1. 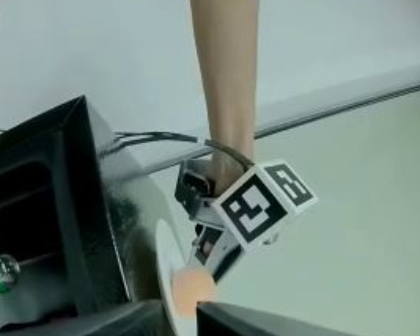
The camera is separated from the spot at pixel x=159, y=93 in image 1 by 74 centimeters.
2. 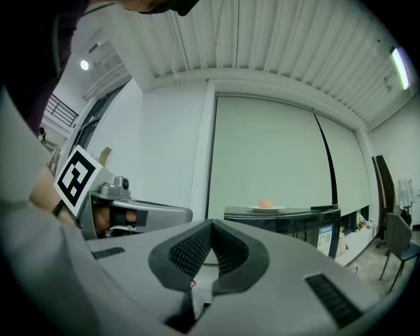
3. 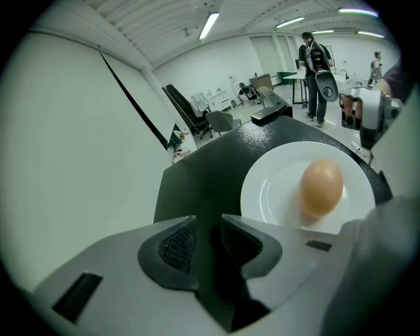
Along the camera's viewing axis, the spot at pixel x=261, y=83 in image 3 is 312 centimeters out.
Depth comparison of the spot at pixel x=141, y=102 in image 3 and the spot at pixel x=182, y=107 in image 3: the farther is the spot at pixel x=182, y=107 in image 3.
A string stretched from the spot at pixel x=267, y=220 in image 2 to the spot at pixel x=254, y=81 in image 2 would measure 176 centimeters.
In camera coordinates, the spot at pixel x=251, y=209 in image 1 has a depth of 24 centimeters.
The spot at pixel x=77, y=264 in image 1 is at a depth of 12 centimeters.
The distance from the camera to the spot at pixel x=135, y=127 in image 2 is 111 centimeters.
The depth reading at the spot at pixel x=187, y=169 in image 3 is 23 centimeters.
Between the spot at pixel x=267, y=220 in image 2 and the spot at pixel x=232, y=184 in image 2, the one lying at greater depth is the spot at pixel x=232, y=184 in image 2.
